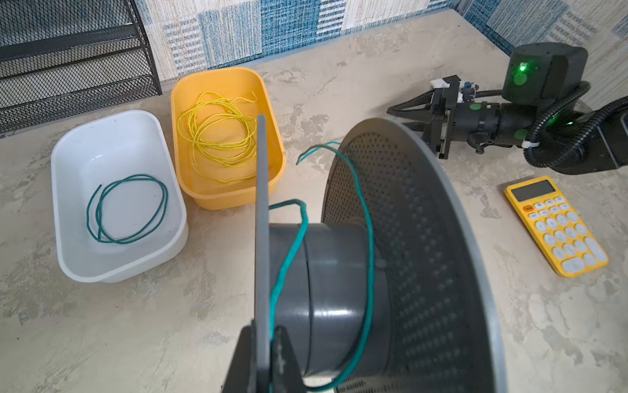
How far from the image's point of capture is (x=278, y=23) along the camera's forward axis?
0.594 m

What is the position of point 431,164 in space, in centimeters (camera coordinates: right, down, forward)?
(4.1, -1.1, 11.1)

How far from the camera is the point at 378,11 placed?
0.709m

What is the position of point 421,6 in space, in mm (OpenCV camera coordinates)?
(270, -464, 766)

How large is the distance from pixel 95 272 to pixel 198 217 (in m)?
0.151

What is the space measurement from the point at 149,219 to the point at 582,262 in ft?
2.127

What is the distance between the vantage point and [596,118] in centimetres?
36.5

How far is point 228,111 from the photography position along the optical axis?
51.6 cm

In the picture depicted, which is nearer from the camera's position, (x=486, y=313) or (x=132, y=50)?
(x=486, y=313)

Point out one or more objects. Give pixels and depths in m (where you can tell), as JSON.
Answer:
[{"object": "grey spool", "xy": [333, 288]}, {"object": "yellow cable", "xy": [221, 132]}, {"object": "white tub", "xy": [69, 184], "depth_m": 0.370}, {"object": "yellow tub", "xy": [273, 167]}]

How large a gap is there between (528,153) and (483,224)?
0.124m

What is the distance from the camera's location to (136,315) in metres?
0.349

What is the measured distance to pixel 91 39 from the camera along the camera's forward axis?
1.327 feet

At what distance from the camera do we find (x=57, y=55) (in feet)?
1.314

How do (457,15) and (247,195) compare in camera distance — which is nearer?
(247,195)

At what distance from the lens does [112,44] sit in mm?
431

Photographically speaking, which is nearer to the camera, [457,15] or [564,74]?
[564,74]

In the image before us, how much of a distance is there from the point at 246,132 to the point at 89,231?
294 mm
